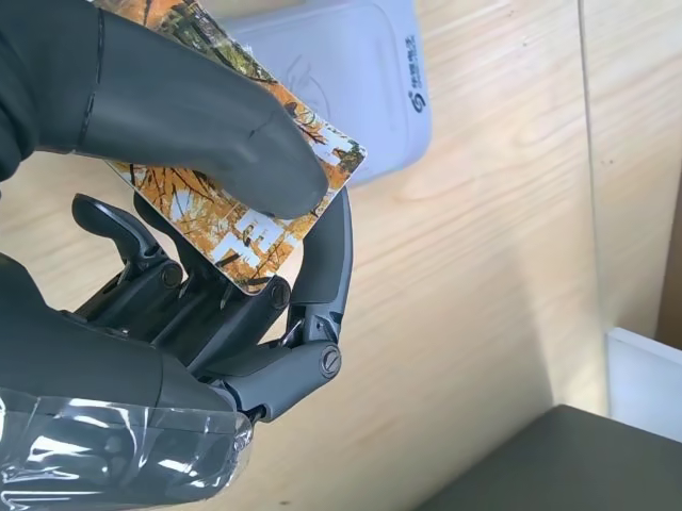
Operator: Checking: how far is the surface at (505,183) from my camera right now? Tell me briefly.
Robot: About 31.5 centimetres from the camera.
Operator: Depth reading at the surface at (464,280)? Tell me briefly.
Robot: 32.3 centimetres, roughly.
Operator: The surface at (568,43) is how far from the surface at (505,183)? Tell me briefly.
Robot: approx 9.8 centimetres
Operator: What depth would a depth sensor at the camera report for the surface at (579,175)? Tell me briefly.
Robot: Maybe 34.8 centimetres.
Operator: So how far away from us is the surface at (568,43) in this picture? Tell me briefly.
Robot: It's about 30.8 centimetres away.
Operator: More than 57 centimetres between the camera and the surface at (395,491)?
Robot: no
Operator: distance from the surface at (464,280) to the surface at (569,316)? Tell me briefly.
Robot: Approximately 12.8 centimetres.
